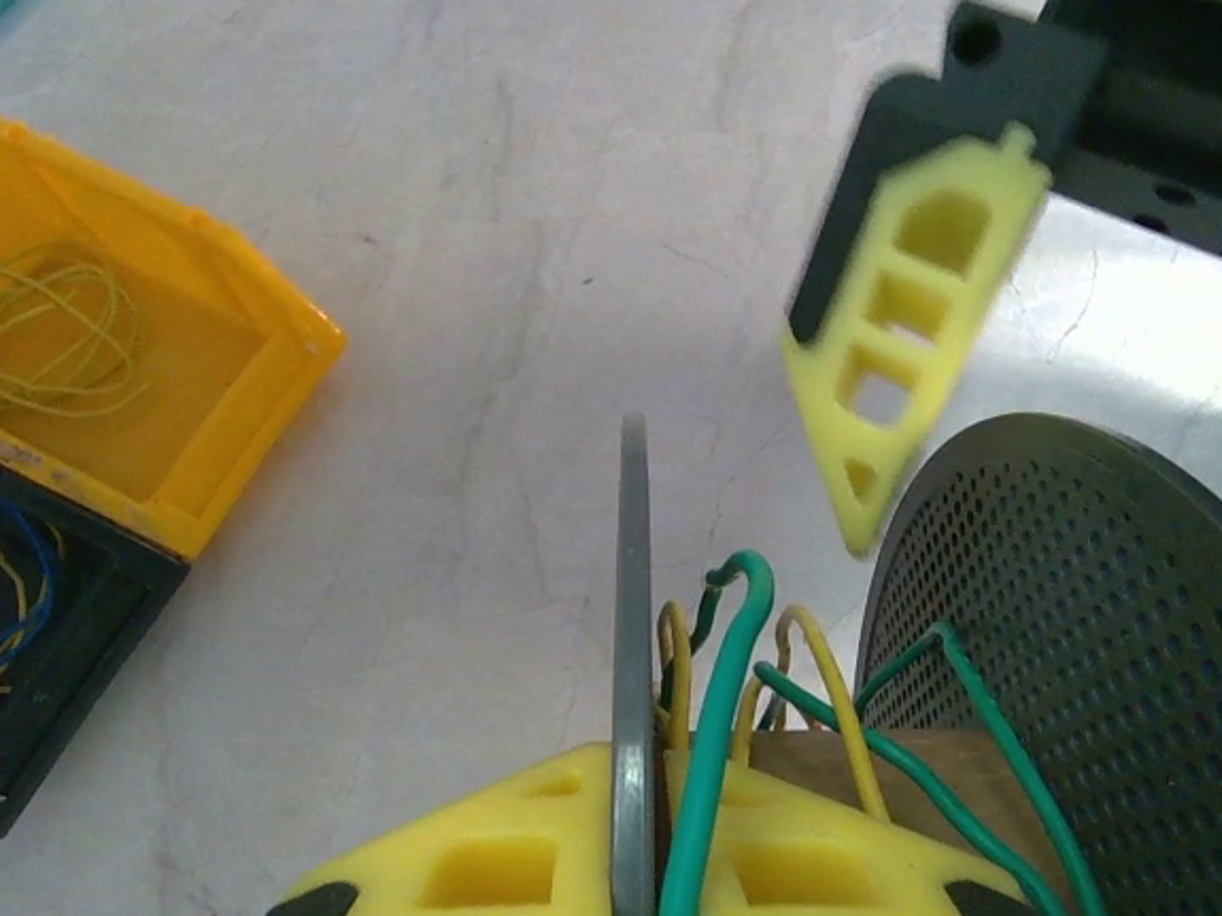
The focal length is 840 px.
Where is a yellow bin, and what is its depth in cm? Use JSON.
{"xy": [226, 345], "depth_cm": 40.4}
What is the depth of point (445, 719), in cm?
36.2
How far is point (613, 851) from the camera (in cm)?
6.7
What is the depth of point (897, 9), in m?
0.502
